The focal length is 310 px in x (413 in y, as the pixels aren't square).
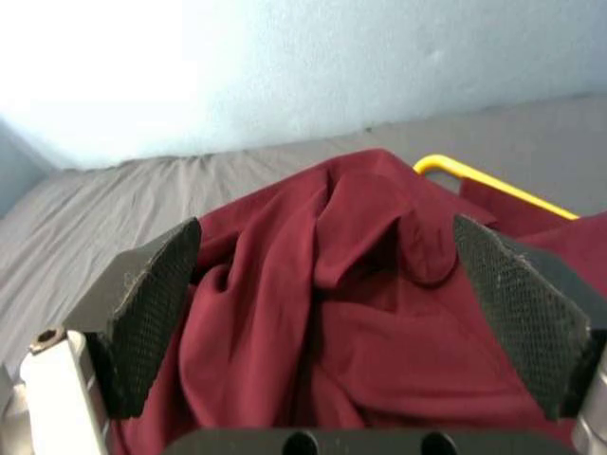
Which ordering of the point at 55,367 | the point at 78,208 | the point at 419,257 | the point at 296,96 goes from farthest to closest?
1. the point at 78,208
2. the point at 296,96
3. the point at 419,257
4. the point at 55,367

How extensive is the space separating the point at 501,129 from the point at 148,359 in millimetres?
443

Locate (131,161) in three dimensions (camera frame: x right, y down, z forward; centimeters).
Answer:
(-46.1, -13.7, 83.2)

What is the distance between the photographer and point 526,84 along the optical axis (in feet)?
1.293

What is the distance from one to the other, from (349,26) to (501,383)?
383 millimetres

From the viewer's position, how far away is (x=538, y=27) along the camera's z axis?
0.354 meters

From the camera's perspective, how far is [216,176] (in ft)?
1.934

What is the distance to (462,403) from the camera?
215 mm

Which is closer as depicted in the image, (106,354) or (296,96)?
(106,354)

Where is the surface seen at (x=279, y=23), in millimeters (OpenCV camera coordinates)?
(-34, -242, 480)

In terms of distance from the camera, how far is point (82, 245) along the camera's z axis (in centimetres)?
64.1

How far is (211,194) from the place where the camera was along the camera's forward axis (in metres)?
0.548

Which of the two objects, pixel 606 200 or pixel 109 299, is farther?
pixel 606 200

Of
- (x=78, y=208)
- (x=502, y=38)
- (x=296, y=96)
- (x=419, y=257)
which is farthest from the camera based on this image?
(x=78, y=208)

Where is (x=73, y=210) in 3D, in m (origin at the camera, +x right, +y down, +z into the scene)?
(-0.563, -0.034, 0.755)

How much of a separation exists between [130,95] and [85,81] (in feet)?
0.429

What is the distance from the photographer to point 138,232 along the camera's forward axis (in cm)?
58.0

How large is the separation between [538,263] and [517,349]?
0.018 meters

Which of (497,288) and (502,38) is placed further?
(502,38)

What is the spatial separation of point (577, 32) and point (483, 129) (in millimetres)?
114

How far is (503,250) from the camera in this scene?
8.9cm

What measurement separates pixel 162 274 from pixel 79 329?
0.025 m

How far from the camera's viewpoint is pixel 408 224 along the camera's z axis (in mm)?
262
